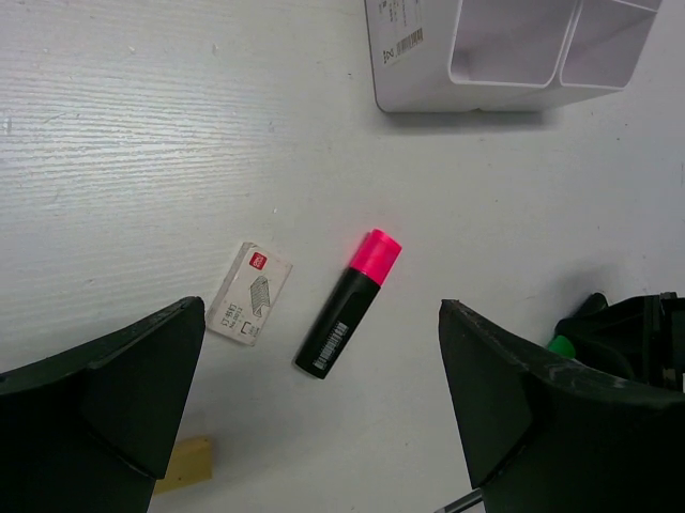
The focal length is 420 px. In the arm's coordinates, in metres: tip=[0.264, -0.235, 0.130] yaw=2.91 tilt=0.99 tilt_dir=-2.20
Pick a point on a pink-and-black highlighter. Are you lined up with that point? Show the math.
Pink-and-black highlighter: at (348, 319)
Where the gripper would land if it went straight down: (233, 288)
Offset right in the image ≈ 0.076 m
Offset up in the image ≈ -0.022 m
Image right, in the arm's axes = (cos(yaw), sin(yaw)) = (cos(2.91), sin(2.91)) = (-0.973, 0.230)
Image up, in the arm's axes = (-sin(yaw), cos(yaw)) = (-0.230, -0.973)
Move = offset right × image right + offset up × image up = 0.076 × (-0.973, 0.230) + (-0.022) × (-0.230, -0.973) = (-0.069, 0.039) m
Goal = tip + move = (0.264, -0.235) + (-0.069, 0.039) = (0.195, -0.196) m
Length of the move = √((-0.069)² + 0.039²) = 0.079 m
Lined up (within 0.02 m)? 0.079 ≥ 0.02, so no
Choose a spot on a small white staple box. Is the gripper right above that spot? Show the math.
Small white staple box: at (248, 307)
Where the gripper would land if it went straight down: (233, 288)
Offset right in the image ≈ 0.009 m
Offset up in the image ≈ -0.010 m
Image right, in the arm's axes = (cos(yaw), sin(yaw)) = (cos(2.91), sin(2.91)) = (-0.973, 0.230)
Image up, in the arm's axes = (-sin(yaw), cos(yaw)) = (-0.230, -0.973)
Move = offset right × image right + offset up × image up = 0.009 × (-0.973, 0.230) + (-0.010) × (-0.230, -0.973) = (-0.006, 0.012) m
Goal = tip + move = (0.264, -0.235) + (-0.006, 0.012) = (0.258, -0.223) m
Length of the move = √((-0.006)² + 0.012²) = 0.013 m
Lined up (within 0.02 m)? 0.013 < 0.02, so yes
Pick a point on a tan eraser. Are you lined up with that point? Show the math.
Tan eraser: at (187, 462)
Where the gripper would land if it went straight down: (233, 288)
Offset right in the image ≈ -0.024 m
Offset up in the image ≈ -0.097 m
Image right, in the arm's axes = (cos(yaw), sin(yaw)) = (cos(2.91), sin(2.91)) = (-0.973, 0.230)
Image up, in the arm's axes = (-sin(yaw), cos(yaw)) = (-0.230, -0.973)
Move = offset right × image right + offset up × image up = -0.024 × (-0.973, 0.230) + (-0.097) × (-0.230, -0.973) = (0.046, 0.089) m
Goal = tip + move = (0.264, -0.235) + (0.046, 0.089) = (0.310, -0.146) m
Length of the move = √(0.046² + 0.089²) = 0.100 m
Lined up (within 0.02 m)? 0.100 ≥ 0.02, so no
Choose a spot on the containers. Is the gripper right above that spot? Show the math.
Containers: at (428, 91)
Where the gripper would land if it went straight down: (233, 288)
Offset right in the image ≈ 0.105 m
Offset up in the image ≈ 0.119 m
Image right, in the arm's axes = (cos(yaw), sin(yaw)) = (cos(2.91), sin(2.91)) = (-0.973, 0.230)
Image up, in the arm's axes = (-sin(yaw), cos(yaw)) = (-0.230, -0.973)
Move = offset right × image right + offset up × image up = 0.105 × (-0.973, 0.230) + 0.119 × (-0.230, -0.973) = (-0.130, -0.092) m
Goal = tip + move = (0.264, -0.235) + (-0.130, -0.092) = (0.134, -0.327) m
Length of the move = √((-0.130)² + (-0.092)²) = 0.159 m
Lined up (within 0.02 m)? 0.159 ≥ 0.02, so no
